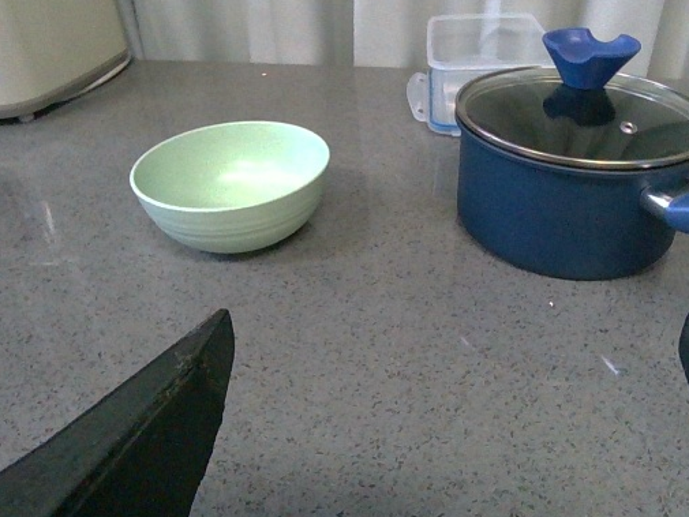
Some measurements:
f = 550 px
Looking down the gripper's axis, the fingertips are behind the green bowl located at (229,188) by 30.0cm.
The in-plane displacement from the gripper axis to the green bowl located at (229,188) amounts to 14.5cm left and 13.5cm down.
